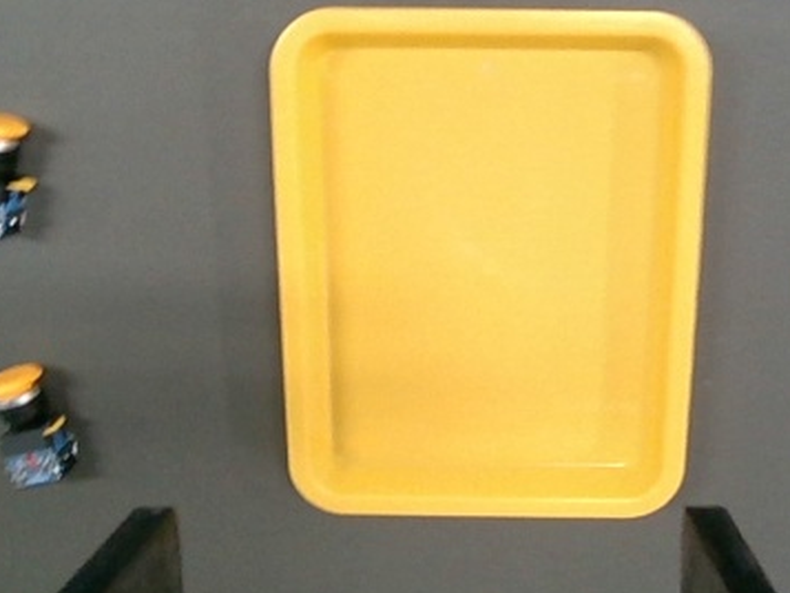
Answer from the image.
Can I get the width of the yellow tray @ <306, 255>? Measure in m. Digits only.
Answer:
0.271
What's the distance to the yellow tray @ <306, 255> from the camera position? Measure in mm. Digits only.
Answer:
555
